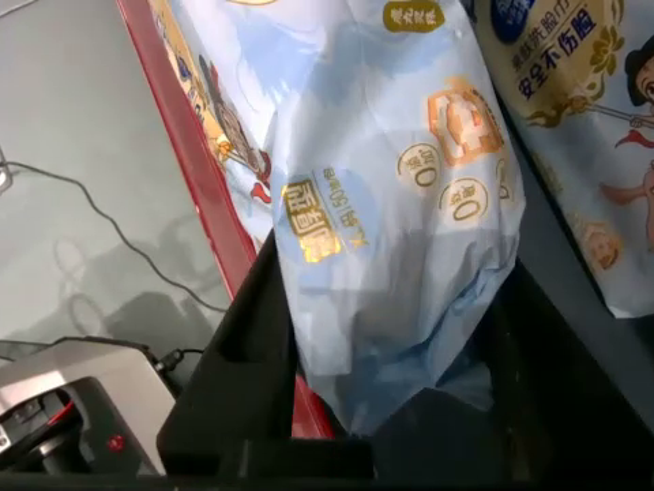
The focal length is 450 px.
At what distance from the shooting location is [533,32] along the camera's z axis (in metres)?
0.169

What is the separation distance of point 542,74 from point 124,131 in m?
1.199

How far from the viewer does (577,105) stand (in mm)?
162

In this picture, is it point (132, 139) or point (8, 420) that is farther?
point (132, 139)

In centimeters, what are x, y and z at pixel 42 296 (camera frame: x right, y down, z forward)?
(-67.5, 12.2, 108.2)

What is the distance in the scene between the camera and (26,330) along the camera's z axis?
1.062 metres

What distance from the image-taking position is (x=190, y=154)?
232 millimetres

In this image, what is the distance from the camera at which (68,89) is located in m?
1.200

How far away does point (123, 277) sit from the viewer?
109.9 centimetres

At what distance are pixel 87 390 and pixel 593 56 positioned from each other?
2.881 feet

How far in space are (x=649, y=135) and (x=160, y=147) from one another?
1179 mm

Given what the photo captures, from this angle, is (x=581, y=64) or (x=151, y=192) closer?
(x=581, y=64)

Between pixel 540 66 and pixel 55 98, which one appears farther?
pixel 55 98

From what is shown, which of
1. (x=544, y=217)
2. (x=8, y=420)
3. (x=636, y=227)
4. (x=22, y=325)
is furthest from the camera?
(x=22, y=325)

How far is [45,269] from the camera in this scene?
1098 mm

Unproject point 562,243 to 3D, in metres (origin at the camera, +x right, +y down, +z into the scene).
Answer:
(0.107, -0.001, 0.199)

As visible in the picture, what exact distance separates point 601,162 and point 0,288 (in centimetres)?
128.2

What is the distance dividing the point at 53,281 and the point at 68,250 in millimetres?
81

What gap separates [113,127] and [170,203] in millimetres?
263

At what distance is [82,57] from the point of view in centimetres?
122.1

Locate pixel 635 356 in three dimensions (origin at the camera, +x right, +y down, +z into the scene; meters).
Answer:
(0.135, 0.049, 0.190)

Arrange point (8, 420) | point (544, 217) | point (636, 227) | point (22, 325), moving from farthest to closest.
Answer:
point (22, 325)
point (8, 420)
point (544, 217)
point (636, 227)

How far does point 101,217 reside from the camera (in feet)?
3.708
